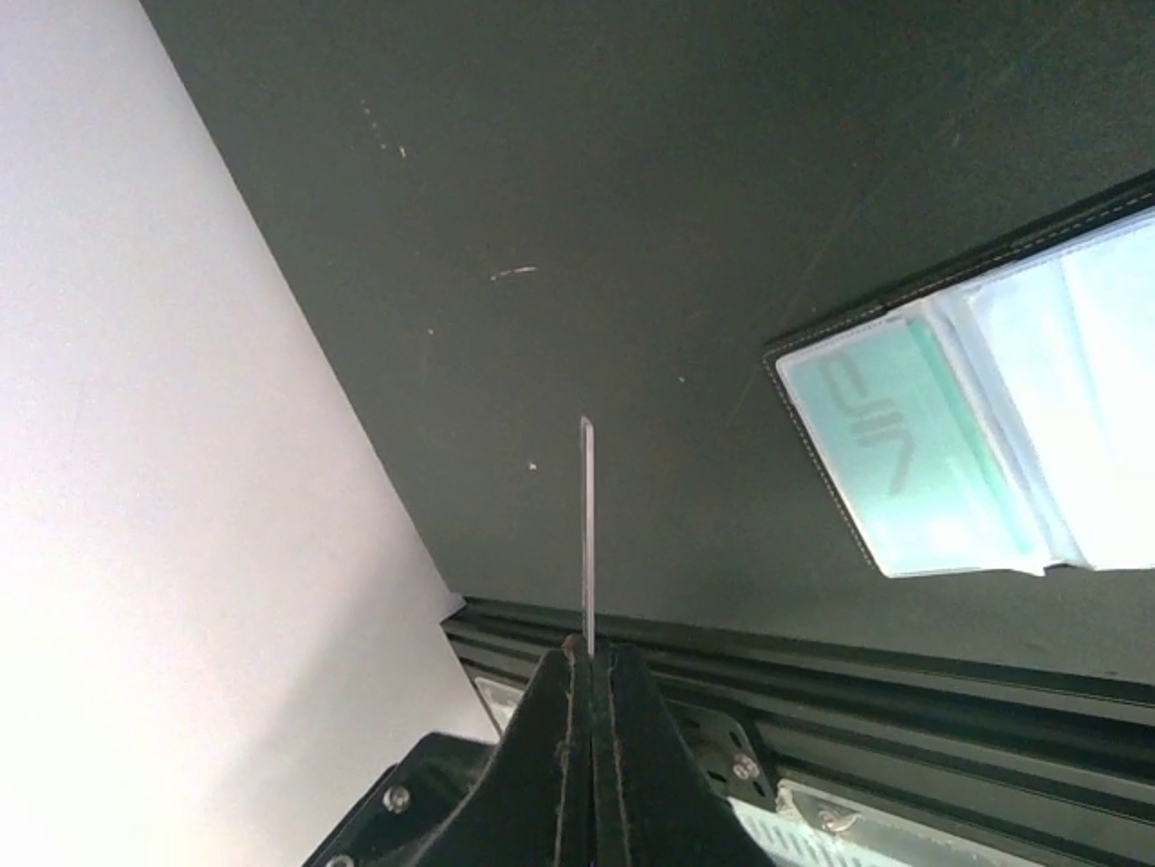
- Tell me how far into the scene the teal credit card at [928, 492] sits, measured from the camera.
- approximately 9.4 in
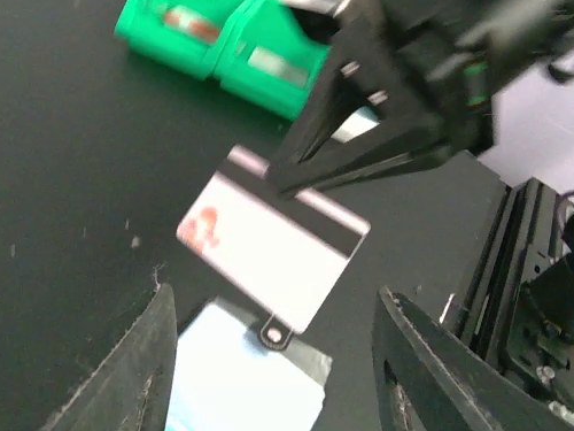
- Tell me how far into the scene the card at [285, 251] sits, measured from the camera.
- approximately 8.0 in
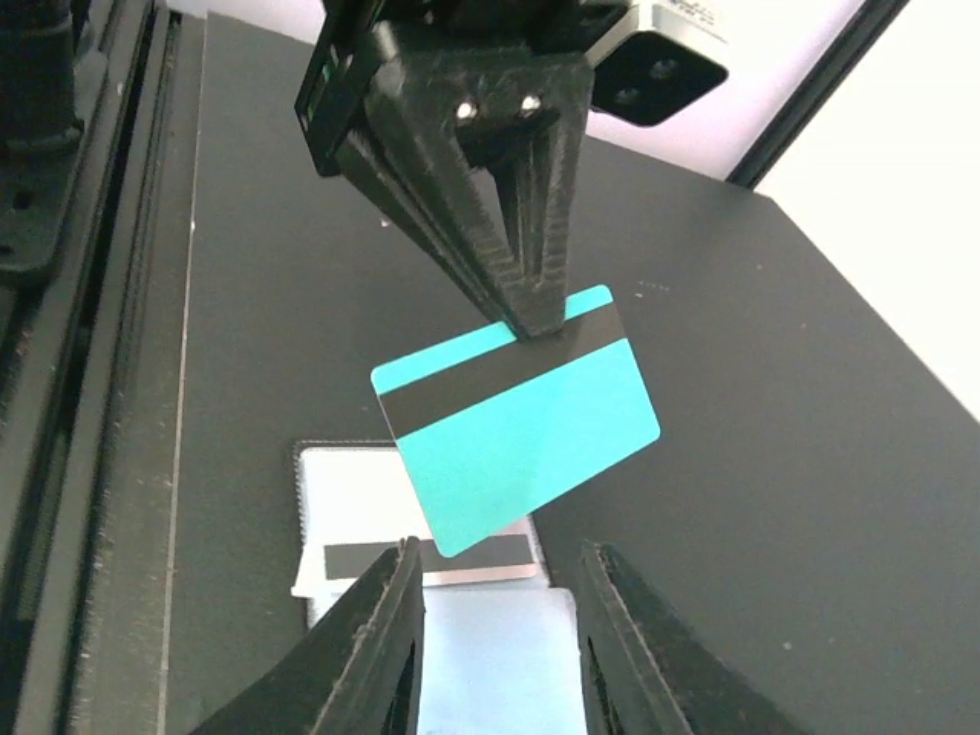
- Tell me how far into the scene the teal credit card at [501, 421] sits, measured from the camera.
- approximately 6.7 in
